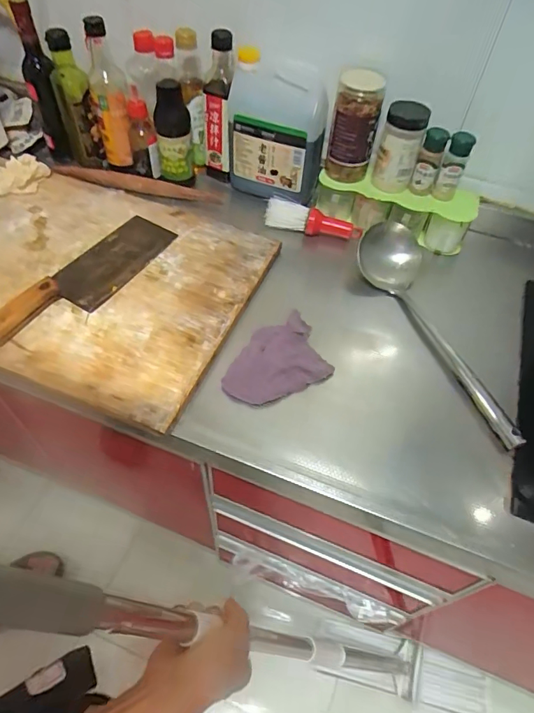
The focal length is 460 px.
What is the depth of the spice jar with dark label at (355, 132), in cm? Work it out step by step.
Opposite edges: (365, 68), (343, 182)
Physical size ≈ 19.7 cm
Size in pixels = √((365 − 343)² + (182 − 68)²) = 116 px
Distance from the camera = focal length × physical size / size in pixels = 460 × 19.7 / 116 = 78.1 cm
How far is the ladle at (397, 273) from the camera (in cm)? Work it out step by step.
Opposite edges: (383, 221), (508, 451)
Physical size ≈ 39.4 cm
Size in pixels = √((508 − 383)² + (451 − 221)²) = 262 px
Distance from the camera = focal length × physical size / size in pixels = 460 × 39.4 / 262 = 69.2 cm
